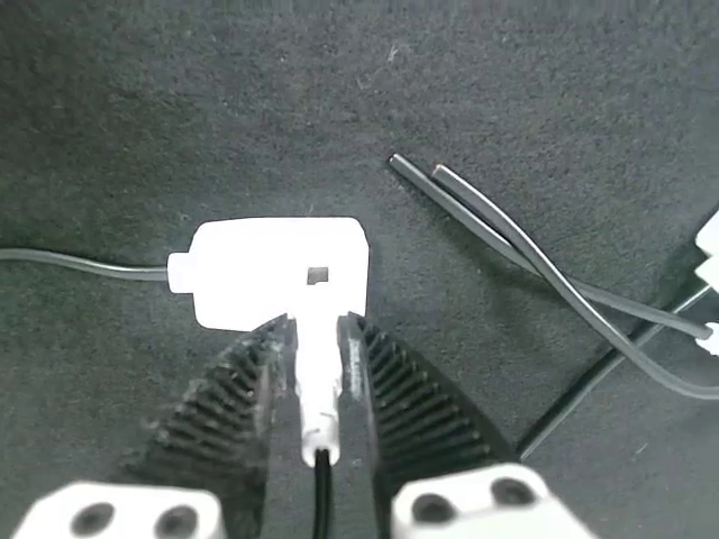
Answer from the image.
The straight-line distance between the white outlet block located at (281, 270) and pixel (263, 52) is 0.060 m.
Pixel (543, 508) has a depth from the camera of 0.073 m.
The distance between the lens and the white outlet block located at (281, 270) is 0.145 m.
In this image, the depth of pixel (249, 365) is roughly 0.109 m.
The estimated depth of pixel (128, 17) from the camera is 0.133 m.
